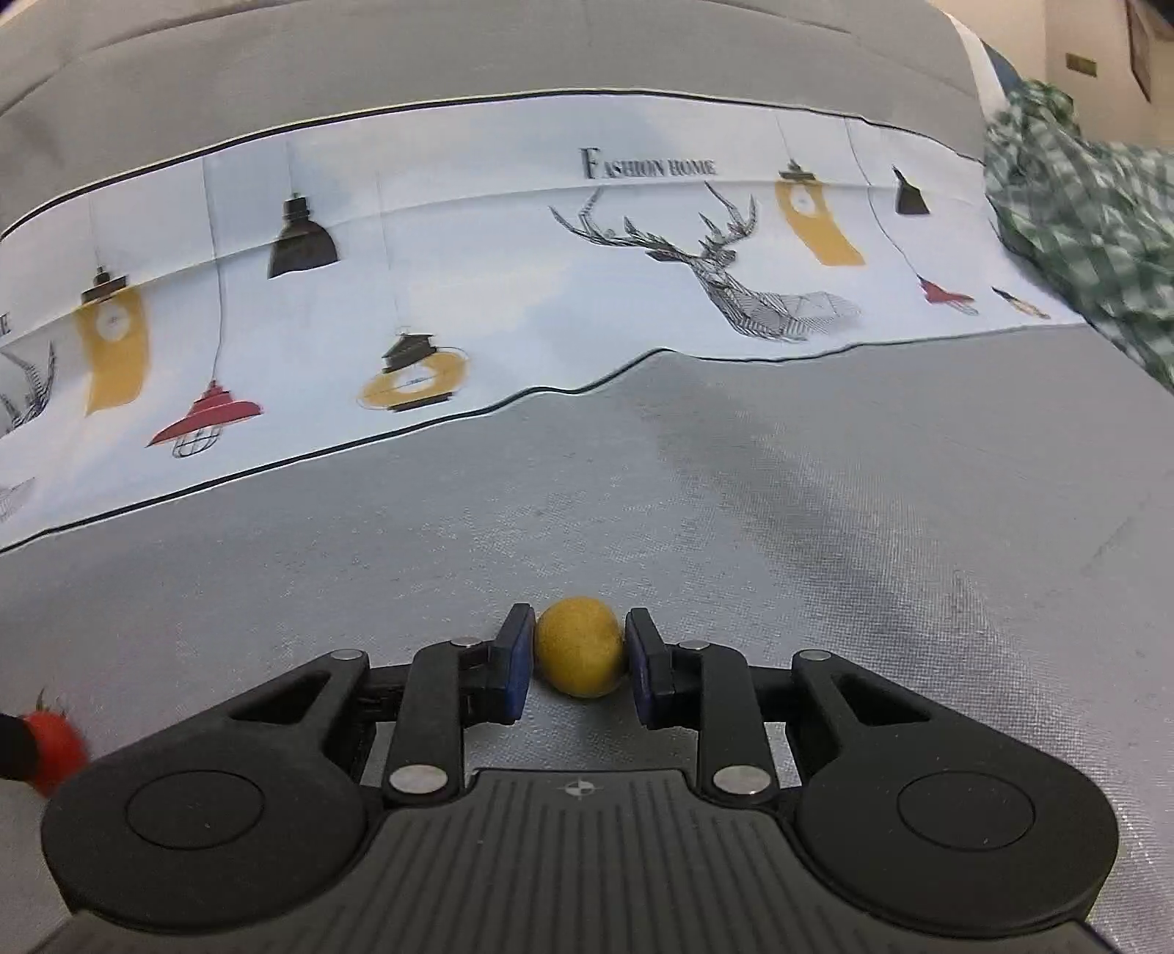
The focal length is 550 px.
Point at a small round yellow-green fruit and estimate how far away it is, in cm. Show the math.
Pixel: (577, 641)
Opposite edges: (573, 596), (585, 698)
Apparent span = √((585 − 573)² + (698 − 596)²) = 103 px
Real span ≈ 2.6 cm
Depth = focal length × real span / apparent span = 550 × 2.6 / 103 = 13.9 cm
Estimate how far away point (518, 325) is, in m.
0.329
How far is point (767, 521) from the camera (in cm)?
19.7
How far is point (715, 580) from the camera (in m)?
0.177
